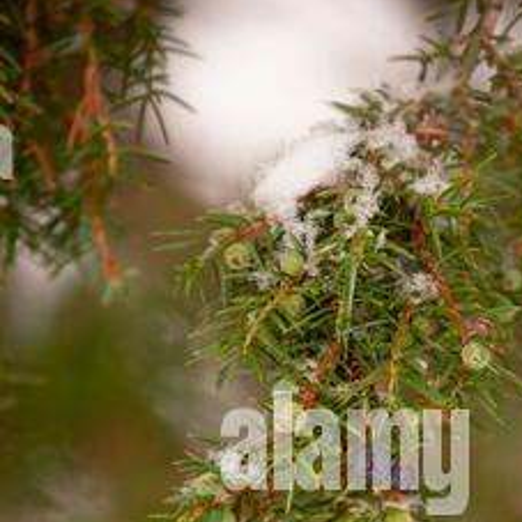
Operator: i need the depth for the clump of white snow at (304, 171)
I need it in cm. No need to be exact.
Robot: around 31 centimeters
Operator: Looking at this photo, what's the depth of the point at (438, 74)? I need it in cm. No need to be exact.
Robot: around 37 centimeters
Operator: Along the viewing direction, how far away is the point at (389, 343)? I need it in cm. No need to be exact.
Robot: around 29 centimeters
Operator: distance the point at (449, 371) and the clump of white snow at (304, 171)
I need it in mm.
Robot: around 55 millimeters
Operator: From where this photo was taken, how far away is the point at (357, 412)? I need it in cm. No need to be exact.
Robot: around 29 centimeters
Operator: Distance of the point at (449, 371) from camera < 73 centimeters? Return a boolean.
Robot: true
